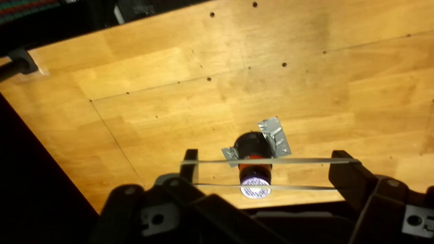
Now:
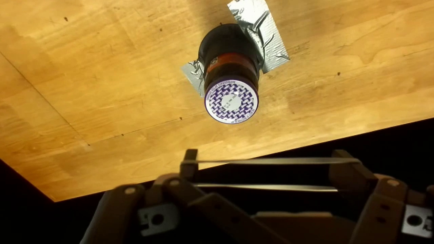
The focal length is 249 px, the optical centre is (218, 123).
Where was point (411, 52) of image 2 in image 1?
[368, 159]
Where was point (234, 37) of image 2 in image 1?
[259, 142]
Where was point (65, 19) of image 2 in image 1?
[156, 116]
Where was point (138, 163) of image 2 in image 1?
hidden
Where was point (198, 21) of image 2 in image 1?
[238, 127]
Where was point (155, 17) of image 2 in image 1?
[211, 122]
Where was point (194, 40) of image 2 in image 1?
[233, 136]
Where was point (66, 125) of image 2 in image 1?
[133, 172]
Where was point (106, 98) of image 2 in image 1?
[167, 160]
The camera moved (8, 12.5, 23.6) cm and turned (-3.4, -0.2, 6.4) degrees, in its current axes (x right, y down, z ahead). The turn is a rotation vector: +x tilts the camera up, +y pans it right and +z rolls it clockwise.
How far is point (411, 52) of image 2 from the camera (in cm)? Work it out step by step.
In image 1: (368, 159)
Lens distortion: small
Corrected for the turn = (368, 159) rotated by (3.4, 0.2, -6.4) degrees = (371, 127)
Parallax in y = 127 - 52 = 75 px
Pixels from centre = 127 - 123 = 4 px
Depth = (focal length * move down - pixels from centre * move ahead) / parallax = (249 * 12.5 - 4 * 23.6) / 75 = (3112.5 - 94.4) / 75 = 3018.1 / 75 = 40.2 cm
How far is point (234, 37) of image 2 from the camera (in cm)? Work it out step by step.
In image 1: (259, 142)
Lens distortion: small
Corrected for the turn = (259, 142) rotated by (3.4, 0.2, -6.4) degrees = (261, 123)
Parallax in y = 123 - 37 = 86 px
Pixels from centre = 123 - 123 = 0 px
Depth = (focal length * move down - pixels from centre * move ahead) / parallax = (249 * 12.5 - 0 * 23.6) / 86 = (3112.5 - 0) / 86 = 3112.5 / 86 = 36.2 cm
